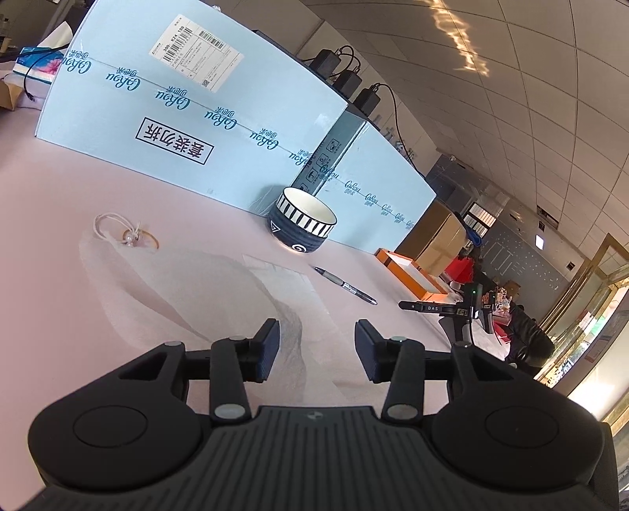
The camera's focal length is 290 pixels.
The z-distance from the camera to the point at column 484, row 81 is 97 inches.
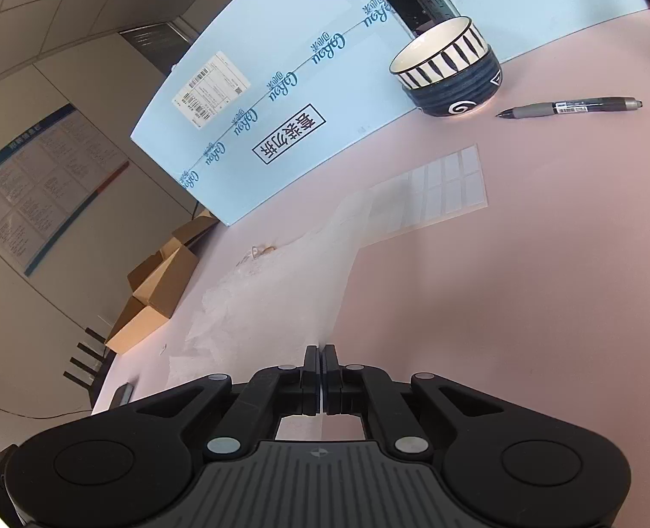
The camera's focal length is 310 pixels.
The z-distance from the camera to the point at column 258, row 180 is 21 inches.
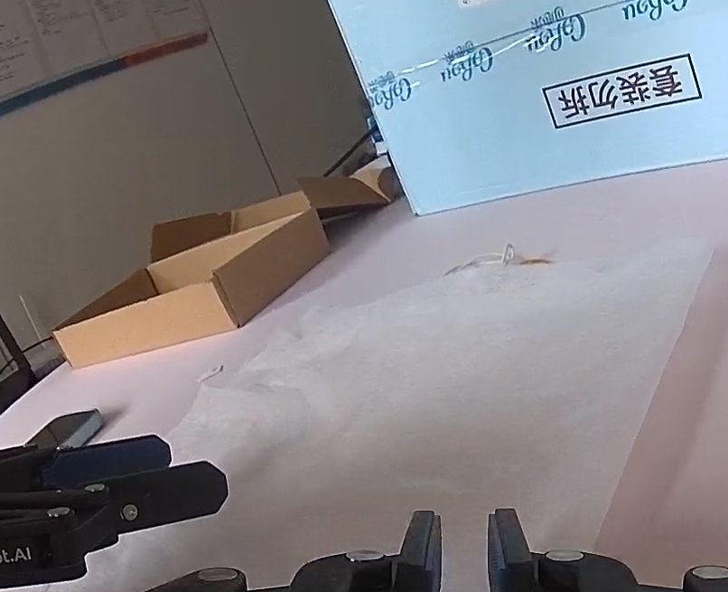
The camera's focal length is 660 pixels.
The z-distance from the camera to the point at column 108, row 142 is 76 inches.
